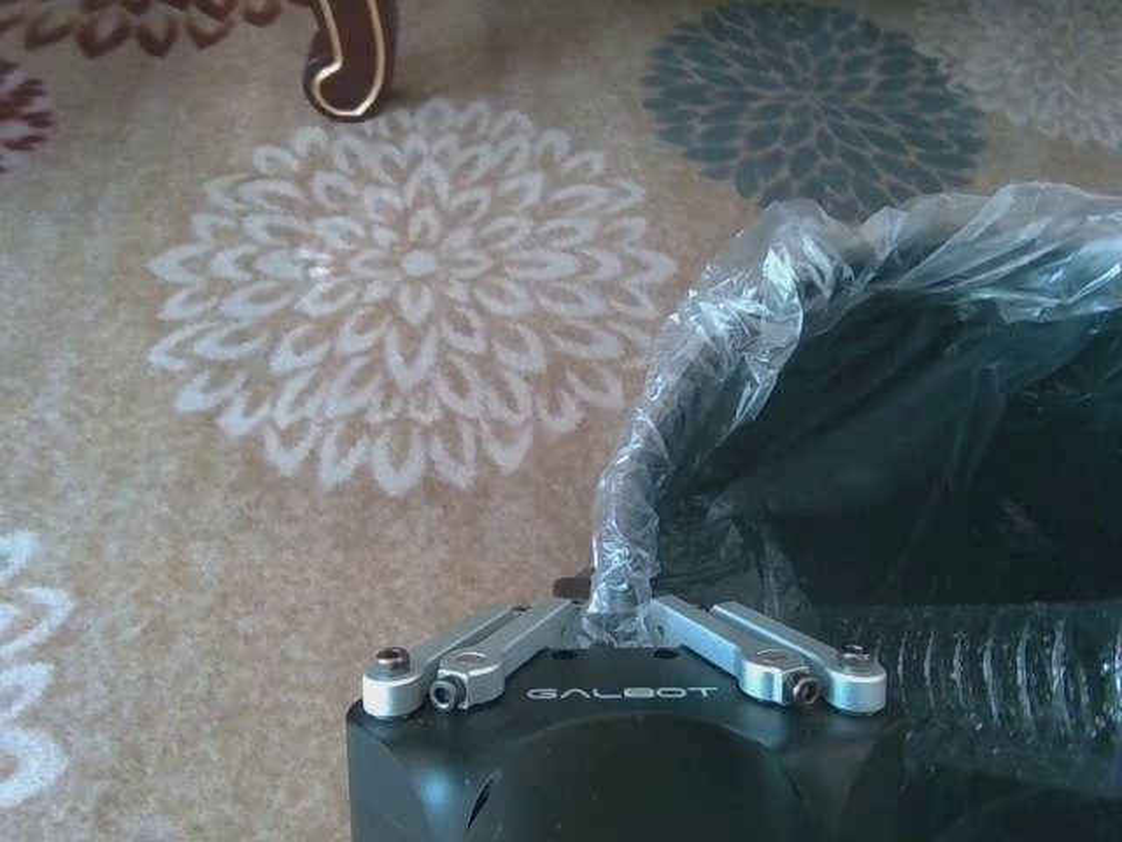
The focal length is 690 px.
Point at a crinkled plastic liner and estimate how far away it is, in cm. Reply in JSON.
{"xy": [1026, 255], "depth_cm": 17.6}
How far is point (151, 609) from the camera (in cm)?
45.7
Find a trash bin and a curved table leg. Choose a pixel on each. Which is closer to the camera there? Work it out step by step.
Trash bin: pixel (870, 451), depth ≈ 21.9 cm
Curved table leg: pixel (347, 71), depth ≈ 65.0 cm
Comparison: 21.9 < 65.0
Answer: trash bin
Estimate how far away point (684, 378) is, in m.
0.168
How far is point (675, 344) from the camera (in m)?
0.174
